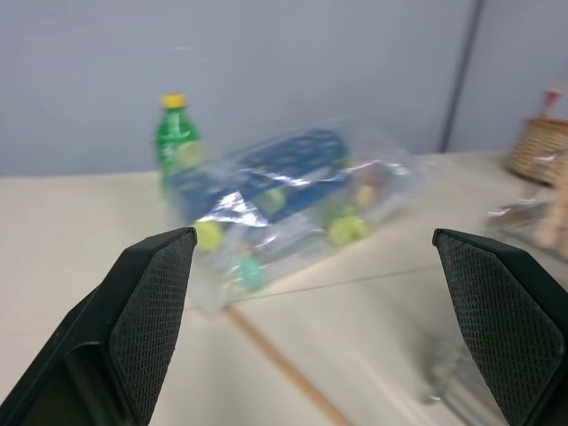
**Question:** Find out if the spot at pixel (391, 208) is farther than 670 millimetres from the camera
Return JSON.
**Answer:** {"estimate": false}

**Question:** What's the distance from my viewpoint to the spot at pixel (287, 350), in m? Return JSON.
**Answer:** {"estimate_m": 0.283}

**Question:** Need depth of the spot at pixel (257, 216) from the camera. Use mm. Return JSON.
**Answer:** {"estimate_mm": 362}

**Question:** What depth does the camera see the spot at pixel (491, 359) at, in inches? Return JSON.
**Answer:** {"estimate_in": 3.0}

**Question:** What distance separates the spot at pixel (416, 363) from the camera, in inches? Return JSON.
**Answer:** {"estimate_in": 10.9}

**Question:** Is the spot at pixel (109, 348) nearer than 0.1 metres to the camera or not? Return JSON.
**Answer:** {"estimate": true}

